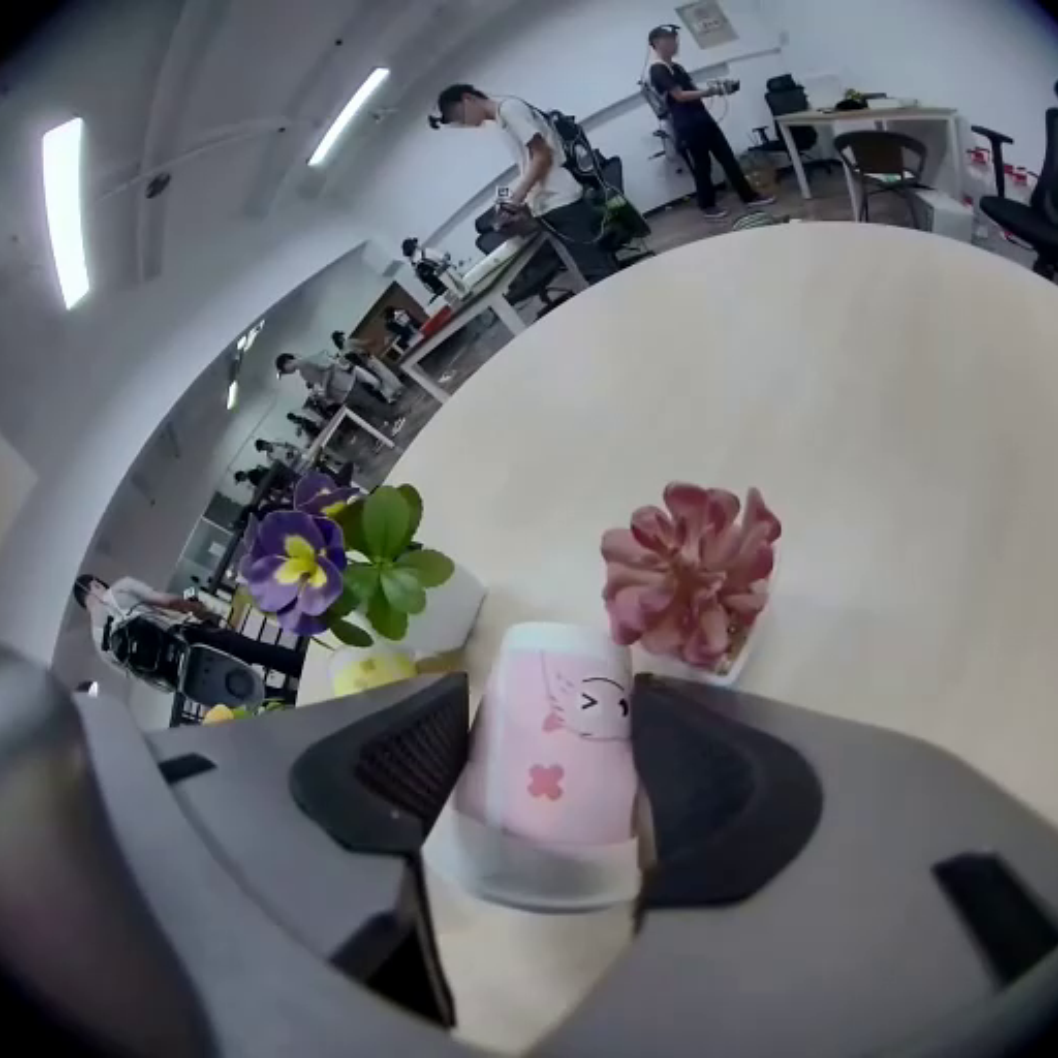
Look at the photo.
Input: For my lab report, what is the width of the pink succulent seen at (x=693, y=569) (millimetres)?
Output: 51
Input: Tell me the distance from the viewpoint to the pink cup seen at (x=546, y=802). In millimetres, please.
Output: 67
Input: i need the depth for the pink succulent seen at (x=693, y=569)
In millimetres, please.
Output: 80
